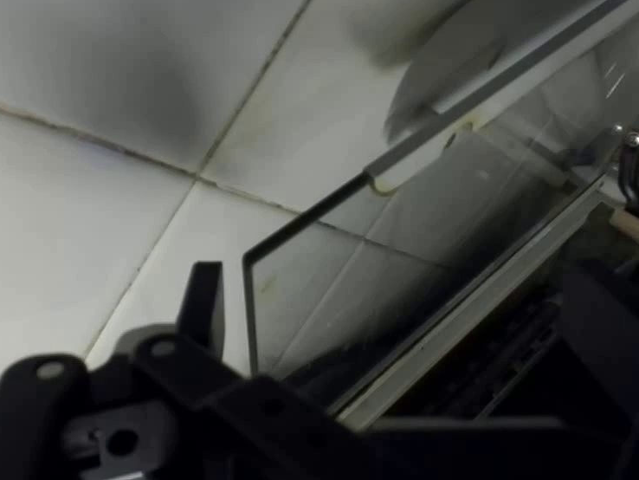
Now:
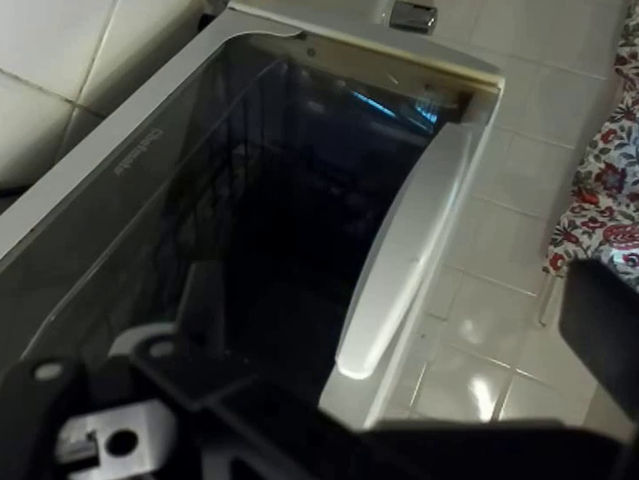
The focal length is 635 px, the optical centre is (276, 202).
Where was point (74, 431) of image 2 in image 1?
on the gripper
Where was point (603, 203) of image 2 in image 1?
out of view
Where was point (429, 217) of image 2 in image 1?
out of view
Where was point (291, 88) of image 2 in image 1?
out of view
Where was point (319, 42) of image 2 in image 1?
out of view
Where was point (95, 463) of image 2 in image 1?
on the gripper
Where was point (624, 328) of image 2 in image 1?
on the gripper
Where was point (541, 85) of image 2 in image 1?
out of view
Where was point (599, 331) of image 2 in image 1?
on the gripper
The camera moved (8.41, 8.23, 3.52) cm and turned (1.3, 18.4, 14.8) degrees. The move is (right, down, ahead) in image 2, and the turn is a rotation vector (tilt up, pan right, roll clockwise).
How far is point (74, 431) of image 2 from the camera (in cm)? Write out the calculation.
Same point in image 1: it moves with the camera, so can't triangulate
Estimated depth ≈ 9.7 cm
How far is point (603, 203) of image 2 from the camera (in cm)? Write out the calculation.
Same point in image 1: out of view, so can't triangulate
Estimated depth ≈ 87.0 cm
